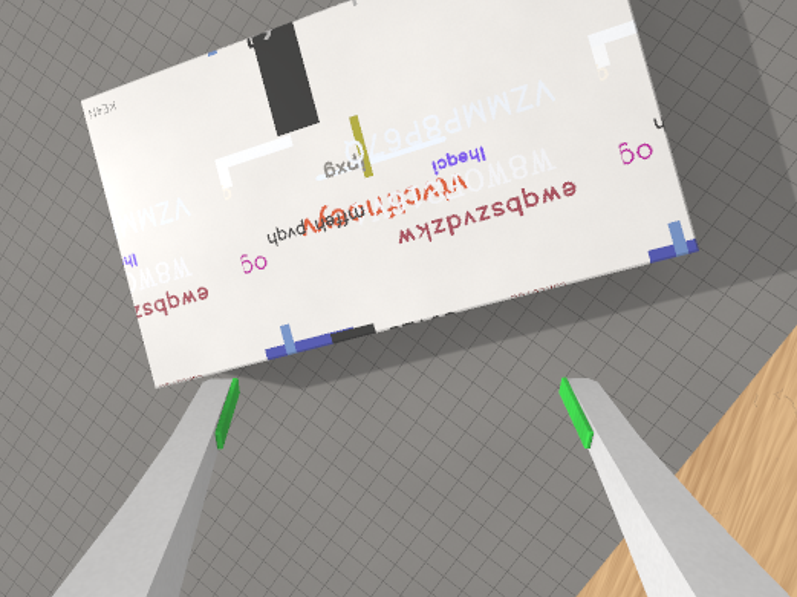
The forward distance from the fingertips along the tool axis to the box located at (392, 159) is 4.4 inches.
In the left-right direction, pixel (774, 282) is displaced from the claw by 6.0 inches right.
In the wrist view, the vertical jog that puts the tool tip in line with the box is 0.6 inches up.
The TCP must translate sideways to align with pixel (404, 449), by 0.4 inches right.
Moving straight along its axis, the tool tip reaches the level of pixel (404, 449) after 3.8 inches.
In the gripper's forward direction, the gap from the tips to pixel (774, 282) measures 4.1 inches.
